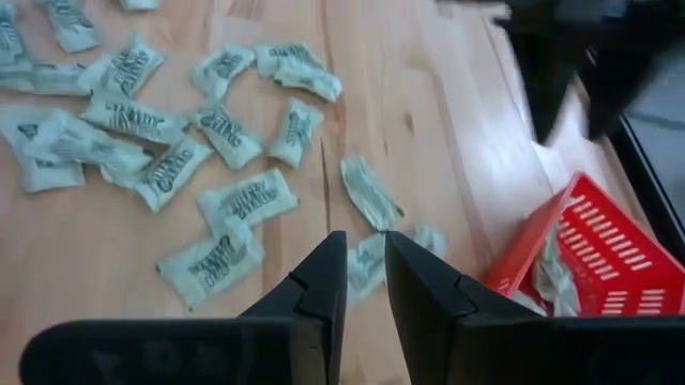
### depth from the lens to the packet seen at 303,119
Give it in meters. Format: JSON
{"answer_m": 0.266}

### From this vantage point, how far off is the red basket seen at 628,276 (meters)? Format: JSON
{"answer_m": 0.281}

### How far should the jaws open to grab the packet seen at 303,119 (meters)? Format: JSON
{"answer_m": 0.024}

